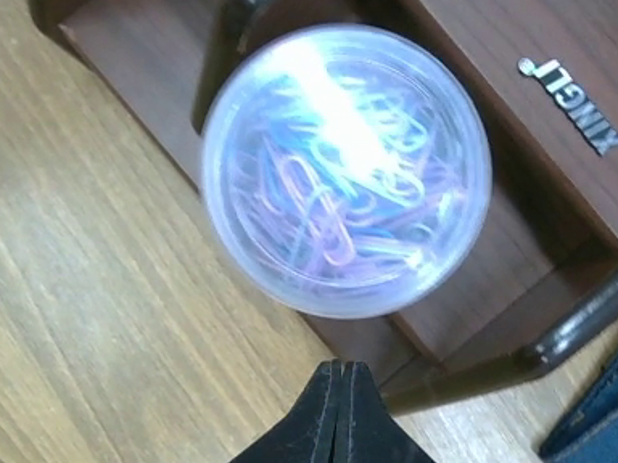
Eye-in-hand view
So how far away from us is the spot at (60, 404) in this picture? Roughly 267 millimetres.
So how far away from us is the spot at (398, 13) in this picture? Roughly 170 millimetres.
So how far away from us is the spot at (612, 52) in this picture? Roughly 139 millimetres.
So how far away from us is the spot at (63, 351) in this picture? Roughly 269 millimetres.
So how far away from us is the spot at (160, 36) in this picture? Roughly 232 millimetres.
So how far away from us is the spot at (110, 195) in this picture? Roughly 274 millimetres.
